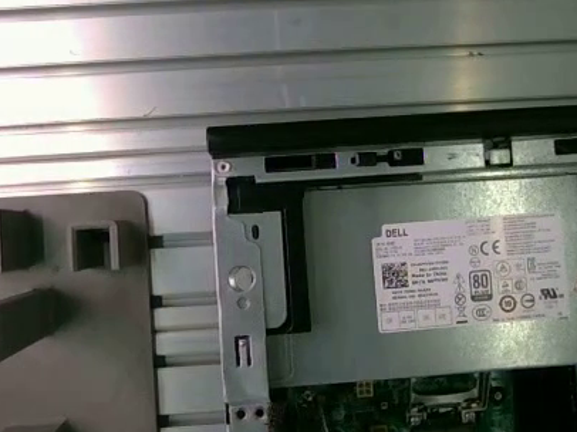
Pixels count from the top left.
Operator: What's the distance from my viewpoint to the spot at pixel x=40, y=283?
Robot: Roughly 36.5 centimeters.
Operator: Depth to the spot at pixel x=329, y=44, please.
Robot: Roughly 38.6 centimeters from the viewpoint.
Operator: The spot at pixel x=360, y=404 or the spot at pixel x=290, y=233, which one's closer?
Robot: The spot at pixel x=290, y=233, it seems.
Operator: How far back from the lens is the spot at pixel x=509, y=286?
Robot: Close to 22.8 centimeters.
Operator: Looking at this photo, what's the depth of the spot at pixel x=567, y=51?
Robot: The camera is 39.7 centimeters from the spot at pixel x=567, y=51.
